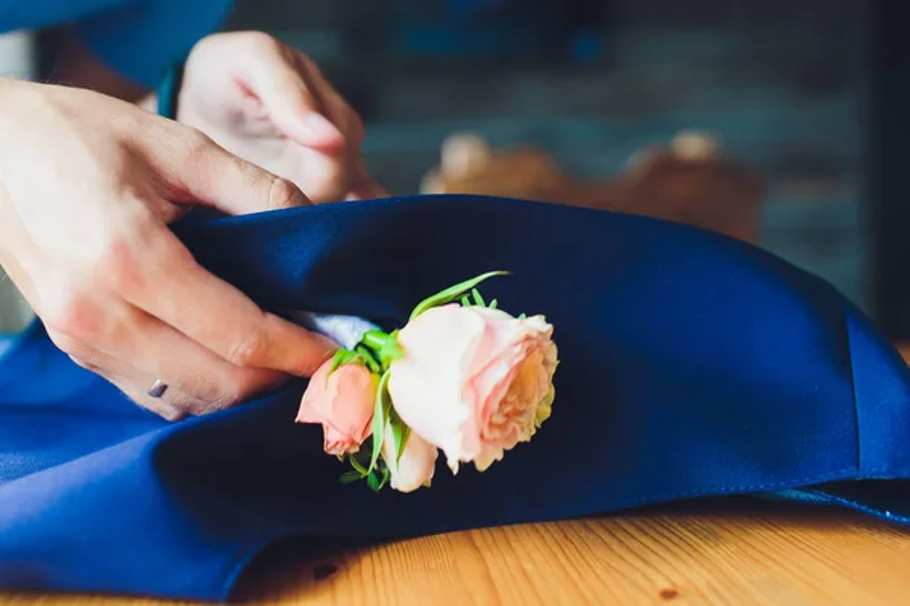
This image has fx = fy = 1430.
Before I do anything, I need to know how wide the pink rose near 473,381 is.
5.0 centimeters
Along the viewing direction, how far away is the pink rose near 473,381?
42.4 centimeters
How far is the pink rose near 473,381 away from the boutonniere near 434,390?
1.2 centimeters
